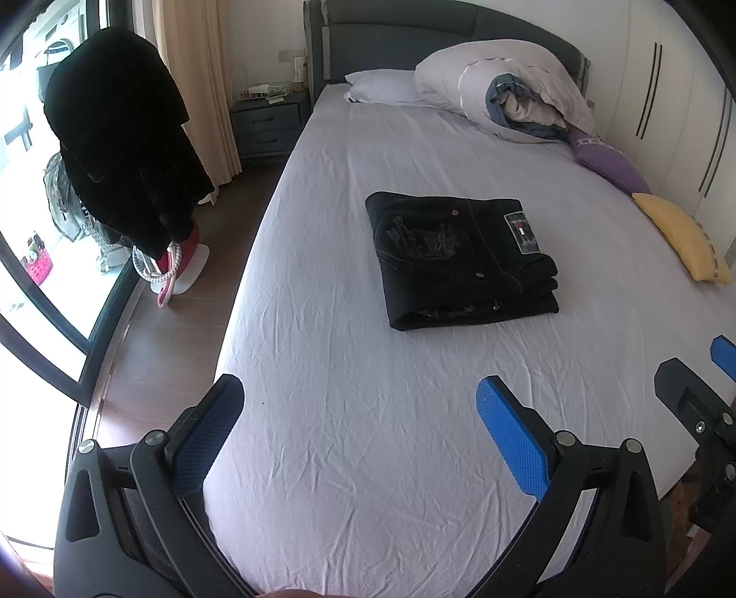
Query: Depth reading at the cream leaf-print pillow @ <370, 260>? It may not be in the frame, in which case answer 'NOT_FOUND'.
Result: NOT_FOUND
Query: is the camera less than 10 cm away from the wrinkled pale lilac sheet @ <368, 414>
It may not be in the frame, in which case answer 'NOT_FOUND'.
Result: no
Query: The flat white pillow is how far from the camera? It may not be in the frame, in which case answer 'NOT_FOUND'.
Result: about 103.3 cm
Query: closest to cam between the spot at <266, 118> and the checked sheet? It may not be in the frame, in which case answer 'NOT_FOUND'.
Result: NOT_FOUND
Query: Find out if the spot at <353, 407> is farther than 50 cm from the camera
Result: no
